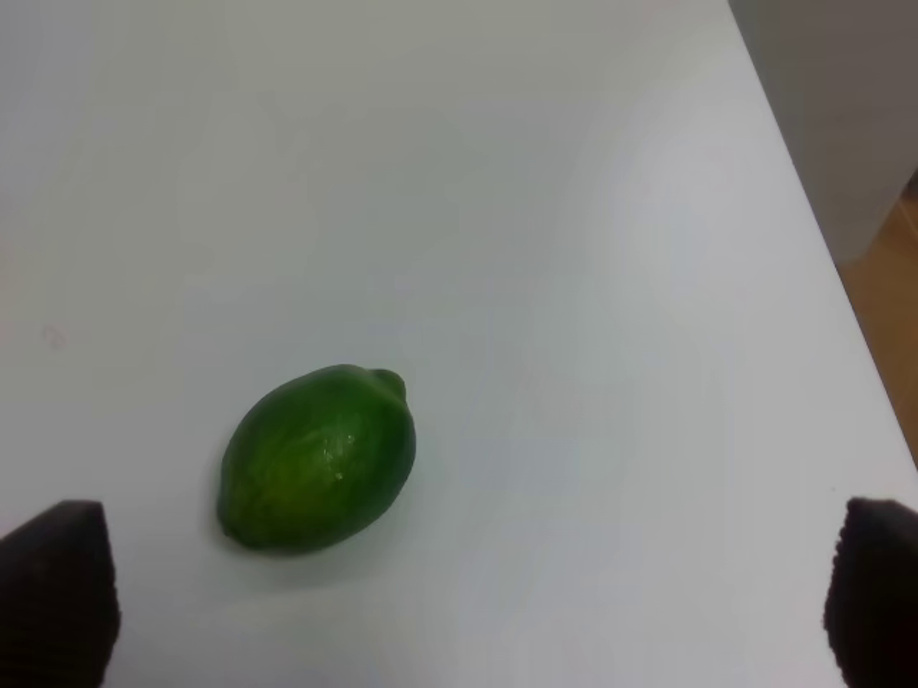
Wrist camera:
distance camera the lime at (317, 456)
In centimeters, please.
33.5 centimeters.
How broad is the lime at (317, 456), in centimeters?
7.6 centimeters.
